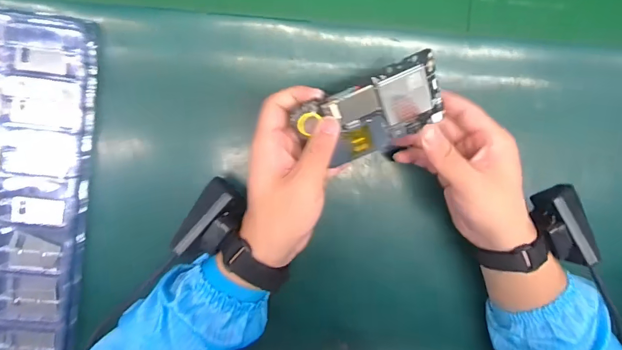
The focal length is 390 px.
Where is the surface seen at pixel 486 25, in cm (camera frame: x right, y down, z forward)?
(18.1, -15.5, 40.4)

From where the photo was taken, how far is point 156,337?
0.320m

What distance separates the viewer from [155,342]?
0.320 m

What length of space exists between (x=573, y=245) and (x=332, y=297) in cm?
24.7

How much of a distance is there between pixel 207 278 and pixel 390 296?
0.732ft

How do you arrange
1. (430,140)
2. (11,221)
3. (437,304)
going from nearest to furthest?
(430,140) → (11,221) → (437,304)

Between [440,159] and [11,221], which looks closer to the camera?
[440,159]

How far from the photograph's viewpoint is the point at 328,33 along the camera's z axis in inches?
15.04

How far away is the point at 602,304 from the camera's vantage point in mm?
360

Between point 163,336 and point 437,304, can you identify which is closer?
point 163,336

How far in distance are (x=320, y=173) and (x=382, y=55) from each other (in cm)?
15.4

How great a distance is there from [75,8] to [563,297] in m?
0.519

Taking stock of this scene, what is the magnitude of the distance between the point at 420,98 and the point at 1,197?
39.5 cm

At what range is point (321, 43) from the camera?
37.9 cm

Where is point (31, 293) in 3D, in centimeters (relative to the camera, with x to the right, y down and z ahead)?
(-27.3, 11.5, 38.1)

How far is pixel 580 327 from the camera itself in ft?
1.119

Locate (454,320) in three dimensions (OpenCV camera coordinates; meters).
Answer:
(0.154, 0.156, 0.419)

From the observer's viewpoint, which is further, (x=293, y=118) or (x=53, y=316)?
(x=53, y=316)

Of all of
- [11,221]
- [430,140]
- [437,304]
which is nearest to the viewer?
[430,140]

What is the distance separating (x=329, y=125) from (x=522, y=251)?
19.7 centimetres

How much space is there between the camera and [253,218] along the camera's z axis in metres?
0.310

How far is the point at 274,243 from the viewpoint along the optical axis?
0.306m

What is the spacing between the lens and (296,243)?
32.0 centimetres
